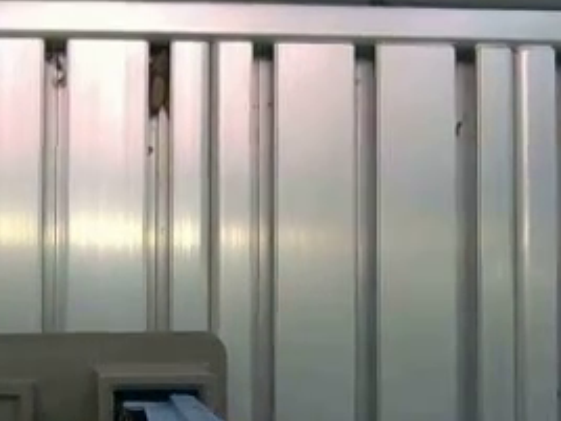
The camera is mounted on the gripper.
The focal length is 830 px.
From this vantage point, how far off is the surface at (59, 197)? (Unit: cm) The camera's distance to the surface at (59, 197) comes out to 31.2 cm.
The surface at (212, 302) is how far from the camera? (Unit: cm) Measured from the camera, the surface at (212, 302) is 31.8 cm away.
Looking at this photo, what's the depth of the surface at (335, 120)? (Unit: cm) The camera's distance to the surface at (335, 120) comes out to 33.7 cm.
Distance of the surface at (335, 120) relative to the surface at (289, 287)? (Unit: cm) The distance of the surface at (289, 287) from the surface at (335, 120) is about 6.8 cm.
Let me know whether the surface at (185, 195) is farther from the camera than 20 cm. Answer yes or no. Yes
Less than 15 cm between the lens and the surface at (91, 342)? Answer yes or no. No
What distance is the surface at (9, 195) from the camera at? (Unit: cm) Looking through the camera, the surface at (9, 195) is about 30.7 cm away.
